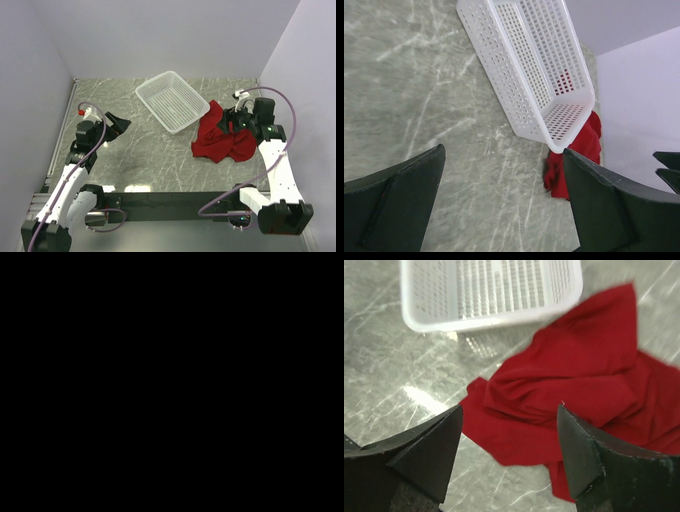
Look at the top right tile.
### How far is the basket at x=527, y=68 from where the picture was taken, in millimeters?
~504 mm

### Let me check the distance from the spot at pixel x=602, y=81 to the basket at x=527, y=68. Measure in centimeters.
~52.4 cm

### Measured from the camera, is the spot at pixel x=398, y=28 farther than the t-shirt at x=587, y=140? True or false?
false

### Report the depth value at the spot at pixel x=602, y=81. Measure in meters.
~0.887 m

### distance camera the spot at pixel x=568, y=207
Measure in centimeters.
~55.9 cm

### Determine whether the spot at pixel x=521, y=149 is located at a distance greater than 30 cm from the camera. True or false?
true

